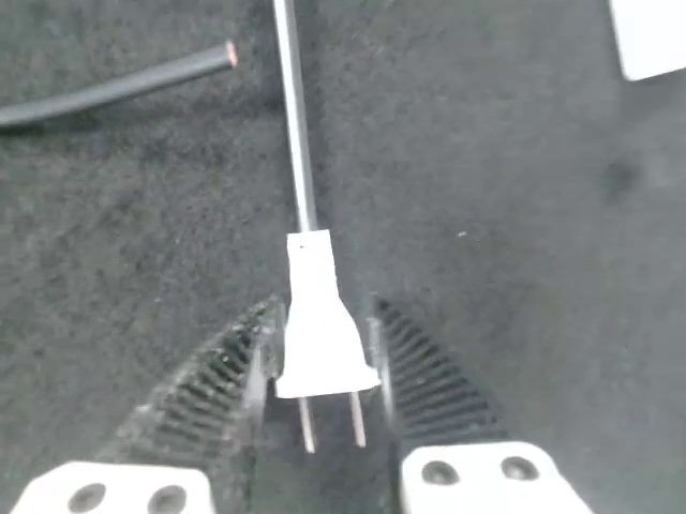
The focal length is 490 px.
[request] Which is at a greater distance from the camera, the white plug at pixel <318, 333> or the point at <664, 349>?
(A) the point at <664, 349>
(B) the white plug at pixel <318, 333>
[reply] (A) the point at <664, 349>
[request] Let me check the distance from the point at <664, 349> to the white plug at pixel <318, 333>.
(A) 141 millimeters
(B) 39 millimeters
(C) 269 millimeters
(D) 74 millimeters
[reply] (A) 141 millimeters
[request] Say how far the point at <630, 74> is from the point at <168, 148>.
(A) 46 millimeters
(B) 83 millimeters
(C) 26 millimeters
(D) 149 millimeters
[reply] (D) 149 millimeters
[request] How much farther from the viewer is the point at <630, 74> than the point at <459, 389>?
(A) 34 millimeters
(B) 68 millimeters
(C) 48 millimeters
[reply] (B) 68 millimeters
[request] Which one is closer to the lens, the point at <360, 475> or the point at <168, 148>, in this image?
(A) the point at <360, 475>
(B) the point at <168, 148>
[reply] (B) the point at <168, 148>
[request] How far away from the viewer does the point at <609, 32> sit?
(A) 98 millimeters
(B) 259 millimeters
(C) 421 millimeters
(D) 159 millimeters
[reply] (D) 159 millimeters
